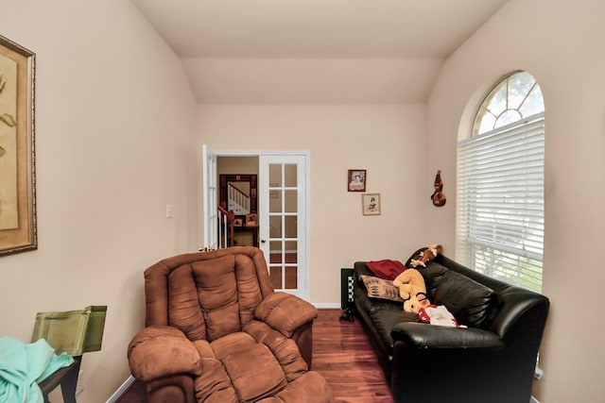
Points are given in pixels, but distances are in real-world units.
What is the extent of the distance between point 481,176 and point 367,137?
4.53 ft

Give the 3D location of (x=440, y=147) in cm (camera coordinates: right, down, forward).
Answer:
(158, -62, 292)

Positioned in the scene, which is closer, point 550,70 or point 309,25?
point 550,70

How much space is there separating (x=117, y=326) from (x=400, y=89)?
3.53 meters

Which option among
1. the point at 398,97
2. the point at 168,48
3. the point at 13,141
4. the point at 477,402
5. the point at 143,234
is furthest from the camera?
the point at 398,97

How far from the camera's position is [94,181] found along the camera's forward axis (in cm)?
155

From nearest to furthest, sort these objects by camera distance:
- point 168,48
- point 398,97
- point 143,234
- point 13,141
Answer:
point 13,141, point 143,234, point 168,48, point 398,97

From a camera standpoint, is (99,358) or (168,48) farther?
(168,48)

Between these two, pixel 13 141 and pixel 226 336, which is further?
pixel 226 336

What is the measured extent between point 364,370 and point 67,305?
2073 mm

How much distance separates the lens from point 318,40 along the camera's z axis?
2.37 metres

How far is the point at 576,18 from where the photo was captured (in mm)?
1448

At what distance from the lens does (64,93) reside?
137 cm

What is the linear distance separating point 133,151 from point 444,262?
2940 mm

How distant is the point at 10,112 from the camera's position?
1110mm

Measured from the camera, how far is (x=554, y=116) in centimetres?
159

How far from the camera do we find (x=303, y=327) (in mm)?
1757

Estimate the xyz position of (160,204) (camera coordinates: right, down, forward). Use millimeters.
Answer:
(-1253, 25, 2248)

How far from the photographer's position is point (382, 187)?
10.8 ft

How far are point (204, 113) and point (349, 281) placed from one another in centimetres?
272

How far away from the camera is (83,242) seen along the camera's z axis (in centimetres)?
148

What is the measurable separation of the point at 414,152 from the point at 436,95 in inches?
27.1

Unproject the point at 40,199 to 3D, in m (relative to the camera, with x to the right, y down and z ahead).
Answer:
(-1.29, -0.01, 1.25)
